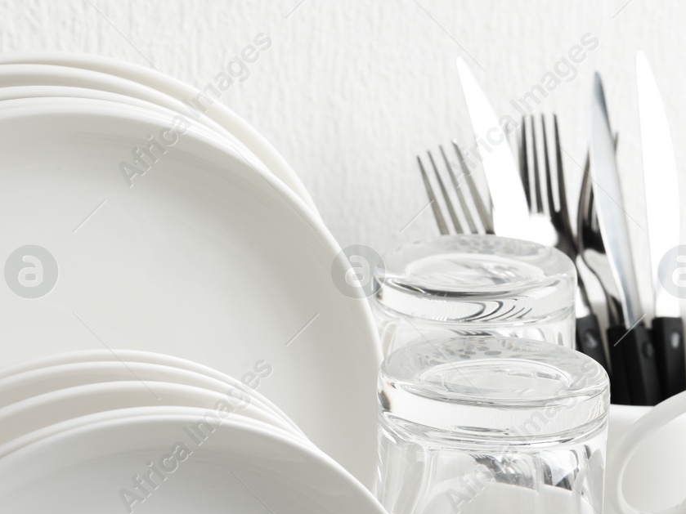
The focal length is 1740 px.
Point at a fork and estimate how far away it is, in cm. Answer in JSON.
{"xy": [561, 220], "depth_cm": 69.3}
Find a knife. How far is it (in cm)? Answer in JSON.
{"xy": [660, 229], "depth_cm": 67.0}
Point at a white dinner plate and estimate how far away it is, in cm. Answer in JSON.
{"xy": [107, 80], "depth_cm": 57.9}
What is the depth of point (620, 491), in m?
0.617
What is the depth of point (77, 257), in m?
0.569
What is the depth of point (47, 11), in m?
0.658
